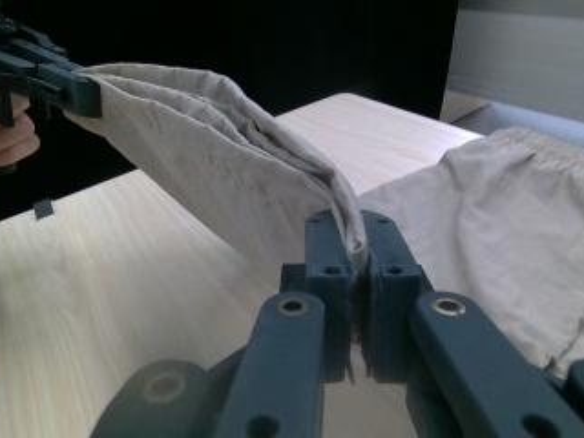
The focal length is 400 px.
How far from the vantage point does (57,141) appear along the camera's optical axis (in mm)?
1185

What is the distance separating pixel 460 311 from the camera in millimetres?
68

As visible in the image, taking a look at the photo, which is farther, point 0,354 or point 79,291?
point 79,291

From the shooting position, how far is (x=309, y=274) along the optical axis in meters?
0.078

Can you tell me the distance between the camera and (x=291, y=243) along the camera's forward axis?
0.152 meters

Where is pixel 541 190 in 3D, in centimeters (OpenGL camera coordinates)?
(24.9, 2.8, -38.3)

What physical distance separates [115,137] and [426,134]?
0.443 metres

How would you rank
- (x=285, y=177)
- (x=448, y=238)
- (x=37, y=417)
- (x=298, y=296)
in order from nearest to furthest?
(x=298, y=296), (x=285, y=177), (x=37, y=417), (x=448, y=238)

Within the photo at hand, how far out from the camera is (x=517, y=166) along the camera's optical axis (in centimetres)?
40.1

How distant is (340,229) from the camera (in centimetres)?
10.3

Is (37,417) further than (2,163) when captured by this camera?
No

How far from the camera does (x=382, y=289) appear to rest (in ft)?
0.254

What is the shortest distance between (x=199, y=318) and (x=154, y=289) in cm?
6.6

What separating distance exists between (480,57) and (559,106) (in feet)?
1.192

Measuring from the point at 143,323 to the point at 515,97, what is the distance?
1.648 m

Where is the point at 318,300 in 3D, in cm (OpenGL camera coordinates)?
(0.5, -1.5, -7.2)

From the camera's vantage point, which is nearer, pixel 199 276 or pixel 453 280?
pixel 453 280

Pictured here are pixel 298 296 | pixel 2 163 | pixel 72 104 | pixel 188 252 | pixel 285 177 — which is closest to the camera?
pixel 298 296

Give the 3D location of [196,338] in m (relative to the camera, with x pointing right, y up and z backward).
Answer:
(-0.077, -0.097, -0.325)

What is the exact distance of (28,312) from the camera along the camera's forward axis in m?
0.377

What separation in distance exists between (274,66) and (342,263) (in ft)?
3.966

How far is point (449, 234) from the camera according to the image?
1.250ft

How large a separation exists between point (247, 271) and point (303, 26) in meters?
1.005
